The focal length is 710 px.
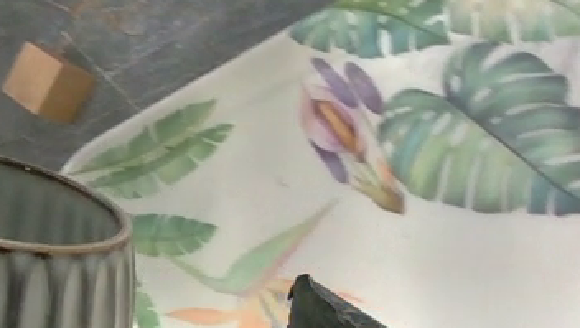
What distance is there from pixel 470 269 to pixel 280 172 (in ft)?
0.240

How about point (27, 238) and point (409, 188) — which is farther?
point (409, 188)

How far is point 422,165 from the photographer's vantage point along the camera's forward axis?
252 millimetres

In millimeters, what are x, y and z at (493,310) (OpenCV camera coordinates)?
(61, 46, 237)

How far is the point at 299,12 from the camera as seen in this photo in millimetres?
283

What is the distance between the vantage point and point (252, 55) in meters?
0.264

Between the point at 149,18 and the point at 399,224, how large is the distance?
139 millimetres

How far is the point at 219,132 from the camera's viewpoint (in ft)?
0.926

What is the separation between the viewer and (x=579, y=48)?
0.242m

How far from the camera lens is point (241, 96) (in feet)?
0.911

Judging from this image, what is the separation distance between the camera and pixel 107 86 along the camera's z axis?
0.310 metres

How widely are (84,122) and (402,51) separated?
0.456ft

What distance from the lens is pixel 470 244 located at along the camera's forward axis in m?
0.243

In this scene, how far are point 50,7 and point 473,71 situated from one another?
0.631 ft

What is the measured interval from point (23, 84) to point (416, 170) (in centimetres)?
16.6

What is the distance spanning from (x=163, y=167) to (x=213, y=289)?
2.15 inches

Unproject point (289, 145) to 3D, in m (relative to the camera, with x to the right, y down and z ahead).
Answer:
(-0.001, -0.006, 0.270)

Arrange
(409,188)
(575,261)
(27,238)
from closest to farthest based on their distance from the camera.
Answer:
(27,238) → (575,261) → (409,188)

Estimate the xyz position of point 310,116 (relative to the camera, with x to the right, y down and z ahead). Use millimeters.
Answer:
(6, -17, 269)

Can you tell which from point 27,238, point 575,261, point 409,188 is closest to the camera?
point 27,238

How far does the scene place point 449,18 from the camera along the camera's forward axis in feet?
0.845

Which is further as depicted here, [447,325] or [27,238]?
[447,325]
